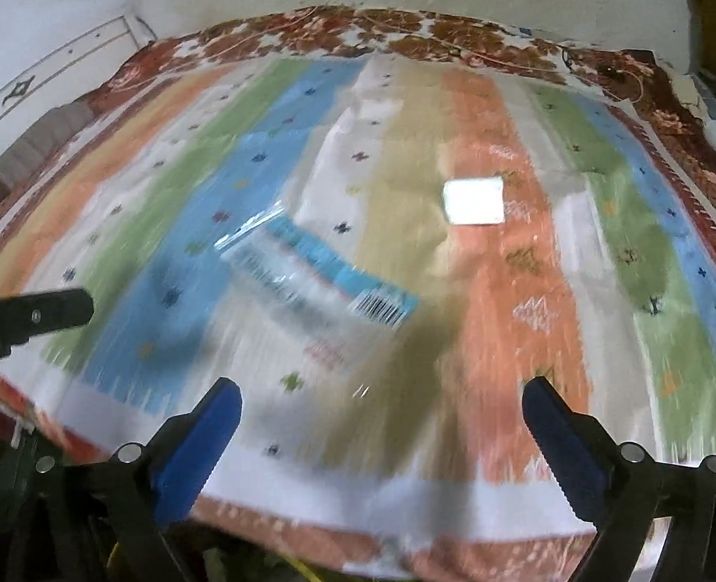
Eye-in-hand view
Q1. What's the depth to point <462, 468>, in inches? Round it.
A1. 8 inches.

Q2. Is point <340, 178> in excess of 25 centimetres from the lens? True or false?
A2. True.

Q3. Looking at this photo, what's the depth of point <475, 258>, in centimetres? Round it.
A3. 32 centimetres.

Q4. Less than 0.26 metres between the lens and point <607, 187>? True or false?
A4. False.

